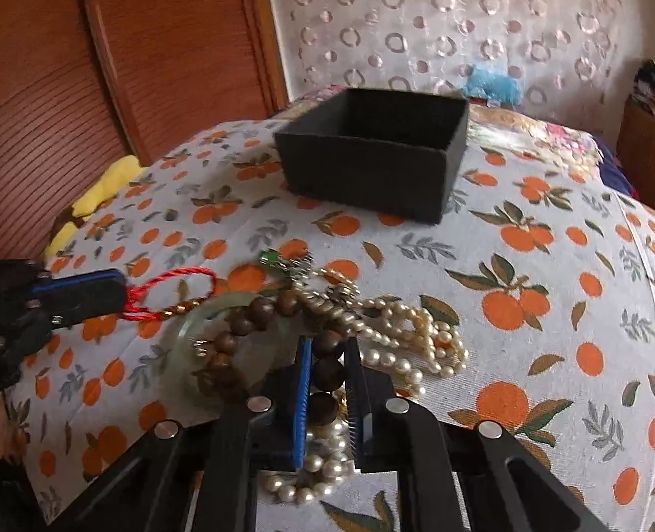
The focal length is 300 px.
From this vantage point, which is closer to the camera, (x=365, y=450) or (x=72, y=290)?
(x=365, y=450)

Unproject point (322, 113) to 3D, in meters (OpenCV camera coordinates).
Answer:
(-0.004, -0.138, 0.250)

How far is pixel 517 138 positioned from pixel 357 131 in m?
0.983

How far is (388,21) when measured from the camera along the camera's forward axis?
1453 millimetres

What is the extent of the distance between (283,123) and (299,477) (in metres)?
0.391

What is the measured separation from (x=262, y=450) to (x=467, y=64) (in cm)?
215.0

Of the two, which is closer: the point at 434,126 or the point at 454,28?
the point at 434,126

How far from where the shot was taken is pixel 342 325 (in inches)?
5.78

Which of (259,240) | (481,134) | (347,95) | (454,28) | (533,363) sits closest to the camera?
(533,363)

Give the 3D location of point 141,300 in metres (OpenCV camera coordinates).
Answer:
(-0.137, 0.025, 0.190)

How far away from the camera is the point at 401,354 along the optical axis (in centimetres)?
13.7

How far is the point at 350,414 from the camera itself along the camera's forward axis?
8.0 centimetres

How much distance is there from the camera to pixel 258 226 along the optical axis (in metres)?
0.224

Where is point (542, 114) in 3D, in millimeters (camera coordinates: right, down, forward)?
(1381, -988, 1394)

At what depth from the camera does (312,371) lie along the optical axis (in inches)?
4.43

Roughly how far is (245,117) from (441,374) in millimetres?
1312

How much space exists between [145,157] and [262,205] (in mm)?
826

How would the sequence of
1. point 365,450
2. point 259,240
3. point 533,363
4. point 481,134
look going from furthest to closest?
point 481,134, point 259,240, point 533,363, point 365,450

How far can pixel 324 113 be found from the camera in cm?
25.3

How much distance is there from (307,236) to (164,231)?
5.46 inches

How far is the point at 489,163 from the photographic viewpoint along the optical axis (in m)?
0.246

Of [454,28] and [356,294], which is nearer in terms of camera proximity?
[356,294]

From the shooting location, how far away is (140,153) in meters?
0.776
